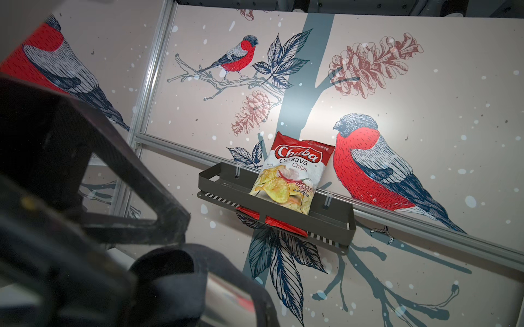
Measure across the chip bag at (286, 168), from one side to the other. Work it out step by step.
Physical size ≈ 16.0 cm
Edge pixels: (266, 160), (319, 181)
Apparent size = √((319 - 266)² + (181 - 160)²) = 57 px
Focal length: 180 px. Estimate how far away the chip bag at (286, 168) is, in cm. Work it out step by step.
Depth = focal length · physical size / apparent size = 180 · 16.0 / 57 = 50.5 cm
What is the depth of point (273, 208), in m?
0.426
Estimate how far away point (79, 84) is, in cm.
55.6
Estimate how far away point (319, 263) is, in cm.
56.4
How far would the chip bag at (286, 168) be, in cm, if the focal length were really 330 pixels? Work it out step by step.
Depth = focal length · physical size / apparent size = 330 · 16.0 / 57 = 92.6 cm
